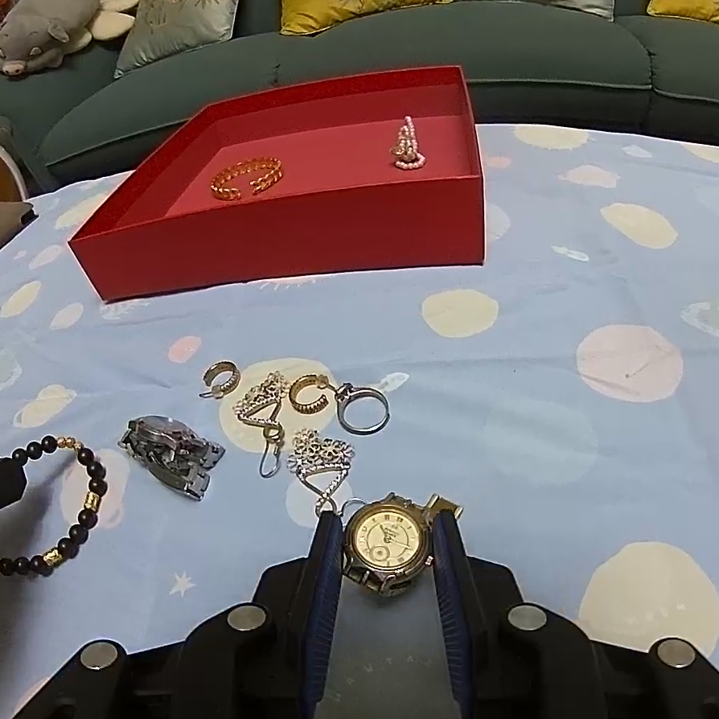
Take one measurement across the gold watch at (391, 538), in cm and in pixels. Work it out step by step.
Real span ≈ 2.4 cm
Edge pixels: (365, 586), (412, 502)
Span in the image = √((412 - 365)² + (586 - 502)²) = 96 px
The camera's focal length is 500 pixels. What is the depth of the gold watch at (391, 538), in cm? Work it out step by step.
Distance from the camera = focal length × real span / span in the image = 500 × 2.4 / 96 = 12.5 cm
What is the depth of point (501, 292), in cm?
22.7
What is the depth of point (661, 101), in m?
0.67
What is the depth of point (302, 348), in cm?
22.2
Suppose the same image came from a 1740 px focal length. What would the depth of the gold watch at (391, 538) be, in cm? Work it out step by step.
Distance from the camera = focal length × real span / span in the image = 1740 × 2.4 / 96 = 43.5 cm
